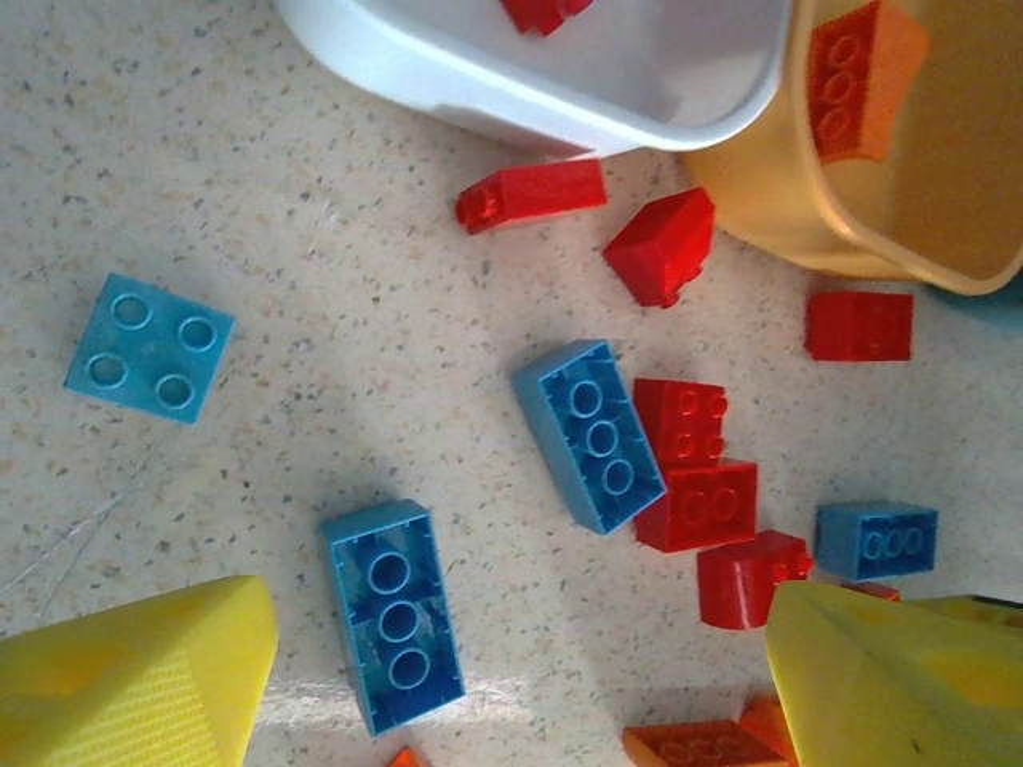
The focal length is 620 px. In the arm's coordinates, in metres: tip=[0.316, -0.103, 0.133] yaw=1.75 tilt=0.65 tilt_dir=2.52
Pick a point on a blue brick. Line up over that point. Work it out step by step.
Blue brick: pixel (394, 614)
Going straight down, the gripper lands at: (340, 477)
Gap right in the picture ≈ 0.013 m
Gap up in the picture ≈ -0.042 m
Picture right, in the arm's axes = (cos(yaw), sin(yaw)) = (cos(1.75), sin(1.75)) = (-0.178, 0.984)
Picture up, in the arm's axes = (-sin(yaw), cos(yaw)) = (-0.984, -0.178)
Move = gap right * picture right + gap up * picture up = 0.013 * (-0.178, 0.984) + (-0.042) * (-0.984, -0.178) = (0.039, 0.020) m
New position = tip + move = (0.316, -0.103) + (0.039, 0.020) = (0.355, -0.083) m
Distance to move = sqrt(0.039^2 + 0.020^2) = 0.044 m
Already lined up (within 0.02 m)? 0.044 >= 0.02, so no
